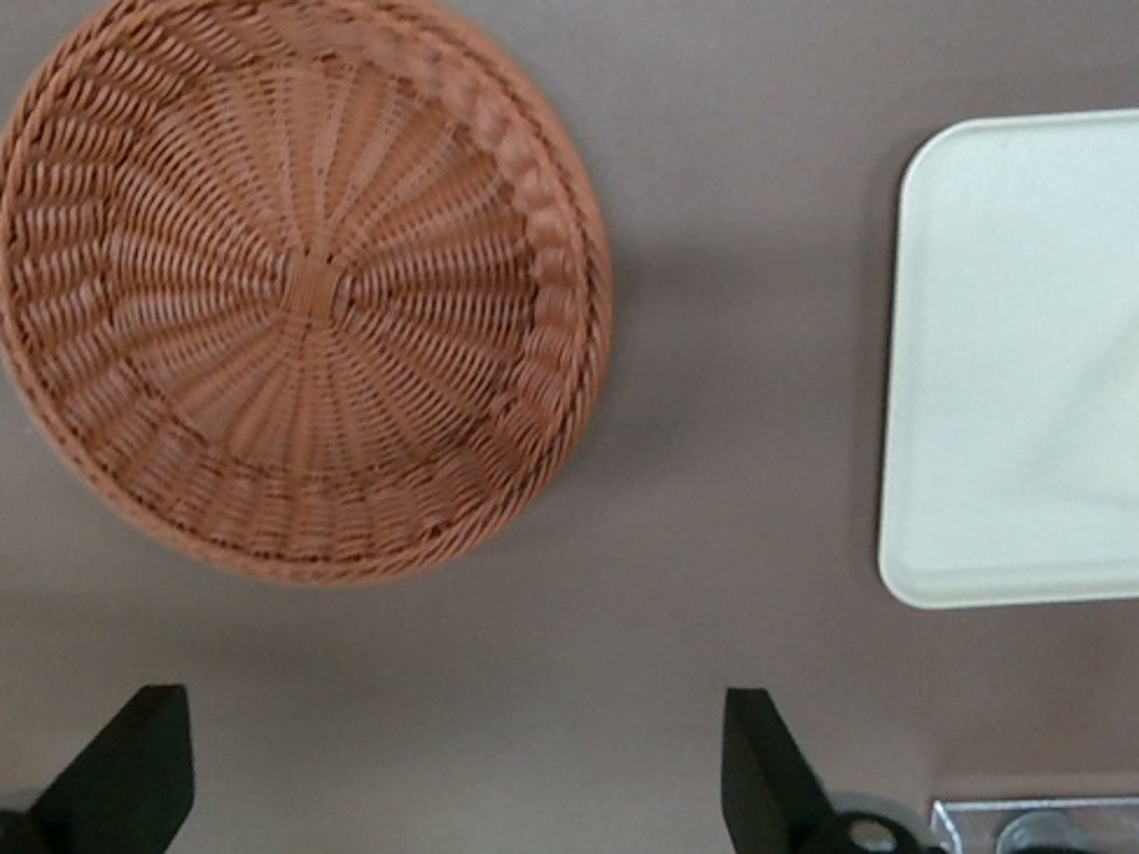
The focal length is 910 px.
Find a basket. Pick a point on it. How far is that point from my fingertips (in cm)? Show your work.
Where the fingertips would meet: at (464, 701), depth ≈ 16.3 cm
Basket: at (299, 283), depth ≈ 45.5 cm
Forward = object depth − fingertip depth = 45.5 − 16.3 = 29.2 cm
Right of the fingertips ≈ -10.4 cm
Down from the fingertips ≈ -11.7 cm
Total distance = √(forward² + right² + down²) = √(29.2² + (-10.4)² + (-11.7)²) = 33.1 cm
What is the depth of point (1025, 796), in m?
0.57
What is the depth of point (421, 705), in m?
0.56
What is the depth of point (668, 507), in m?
0.51
